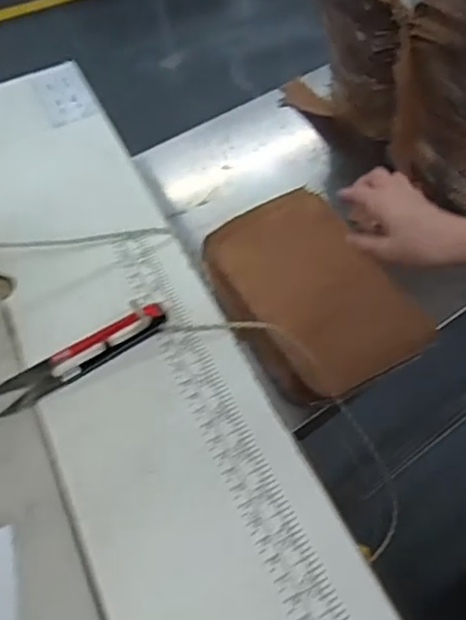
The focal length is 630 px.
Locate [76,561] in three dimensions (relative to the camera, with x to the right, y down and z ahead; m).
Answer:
(-0.072, 0.118, 0.311)

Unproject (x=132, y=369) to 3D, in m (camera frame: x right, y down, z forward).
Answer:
(-0.055, 0.033, 0.368)

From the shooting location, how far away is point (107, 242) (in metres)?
0.43

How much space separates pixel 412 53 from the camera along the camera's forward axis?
66.4 centimetres

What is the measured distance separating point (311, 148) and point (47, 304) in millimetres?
536

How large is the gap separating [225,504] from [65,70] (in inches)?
15.55

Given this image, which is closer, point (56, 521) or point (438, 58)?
point (56, 521)

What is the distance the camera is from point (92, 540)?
12.42 inches

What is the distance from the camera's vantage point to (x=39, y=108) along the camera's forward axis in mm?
519

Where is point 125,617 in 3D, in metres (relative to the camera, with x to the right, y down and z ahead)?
(-0.046, 0.136, 0.291)

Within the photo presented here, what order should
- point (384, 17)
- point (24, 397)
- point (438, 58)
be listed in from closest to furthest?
point (24, 397), point (438, 58), point (384, 17)

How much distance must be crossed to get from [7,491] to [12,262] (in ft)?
0.51

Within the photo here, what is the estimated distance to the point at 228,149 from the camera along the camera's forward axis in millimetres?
853

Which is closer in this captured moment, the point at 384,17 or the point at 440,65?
the point at 440,65

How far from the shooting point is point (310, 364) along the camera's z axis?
2.151 ft

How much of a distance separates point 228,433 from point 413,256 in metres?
0.25

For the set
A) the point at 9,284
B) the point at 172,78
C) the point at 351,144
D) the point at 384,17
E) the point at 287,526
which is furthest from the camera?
the point at 172,78

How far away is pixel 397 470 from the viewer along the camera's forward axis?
0.93 meters

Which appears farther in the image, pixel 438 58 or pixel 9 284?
pixel 438 58

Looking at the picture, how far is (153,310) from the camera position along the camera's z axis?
38.0 cm

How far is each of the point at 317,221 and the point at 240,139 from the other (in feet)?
0.69

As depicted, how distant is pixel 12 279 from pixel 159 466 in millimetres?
170

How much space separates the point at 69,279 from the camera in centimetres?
41.6
